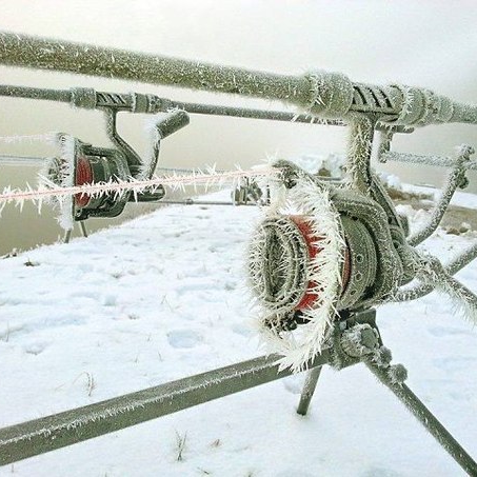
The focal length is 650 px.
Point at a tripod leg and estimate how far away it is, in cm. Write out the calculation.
Position in the image: (309, 391)
Endpoints: (300, 414), (317, 366)
Size in the image = √((317 - 300)² + (414 - 366)²) = 51 px
True size ≈ 4.0 cm
Depth = focal length · true size / size in the image = 650 · 4.0 / 51 = 51.0 cm
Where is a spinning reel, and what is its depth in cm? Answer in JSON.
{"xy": [371, 259], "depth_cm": 35.3}
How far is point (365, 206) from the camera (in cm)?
35.9
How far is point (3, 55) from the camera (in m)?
0.253
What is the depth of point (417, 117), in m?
0.366
